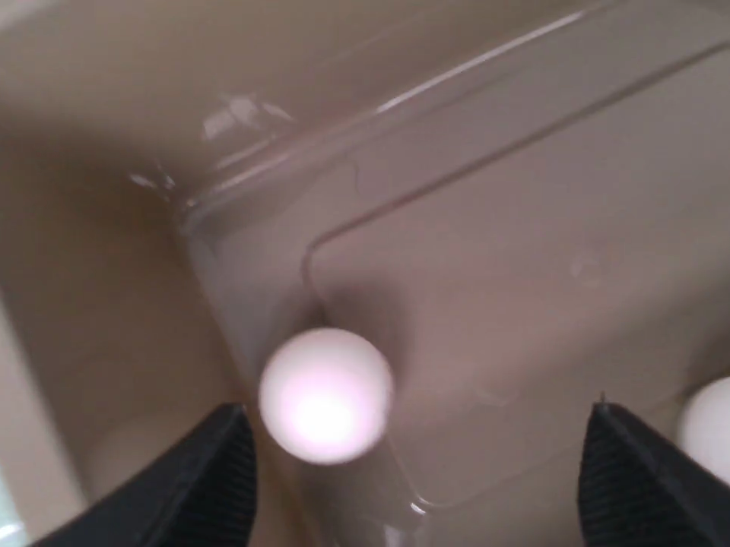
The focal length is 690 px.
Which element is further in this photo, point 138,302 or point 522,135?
point 522,135

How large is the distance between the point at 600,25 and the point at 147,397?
0.625ft

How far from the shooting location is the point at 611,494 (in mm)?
100

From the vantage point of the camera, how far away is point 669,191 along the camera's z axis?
9.05 inches

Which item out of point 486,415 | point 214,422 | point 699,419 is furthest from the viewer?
point 486,415

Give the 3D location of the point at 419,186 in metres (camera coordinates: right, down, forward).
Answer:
(0.018, -0.029, 0.231)

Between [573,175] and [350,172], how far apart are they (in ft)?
0.250

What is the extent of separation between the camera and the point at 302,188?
0.759 feet

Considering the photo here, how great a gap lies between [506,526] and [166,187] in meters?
0.150

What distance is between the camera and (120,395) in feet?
0.519

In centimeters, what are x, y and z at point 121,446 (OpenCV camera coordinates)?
(-5.2, 3.7, 15.0)

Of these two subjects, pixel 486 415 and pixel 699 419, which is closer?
pixel 699 419

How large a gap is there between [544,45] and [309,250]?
0.108m

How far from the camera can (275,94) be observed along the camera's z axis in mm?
203

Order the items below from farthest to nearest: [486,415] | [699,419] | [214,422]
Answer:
[486,415]
[699,419]
[214,422]

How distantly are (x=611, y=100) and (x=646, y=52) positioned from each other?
22mm

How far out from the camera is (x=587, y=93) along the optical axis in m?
0.236

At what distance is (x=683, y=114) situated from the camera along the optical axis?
0.768 feet

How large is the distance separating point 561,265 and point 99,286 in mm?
141

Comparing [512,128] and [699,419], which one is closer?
[699,419]

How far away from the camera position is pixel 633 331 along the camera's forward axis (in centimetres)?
22.2

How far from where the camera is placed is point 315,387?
0.181 m

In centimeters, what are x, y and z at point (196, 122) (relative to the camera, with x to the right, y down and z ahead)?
(-4.8, -4.3, 19.9)
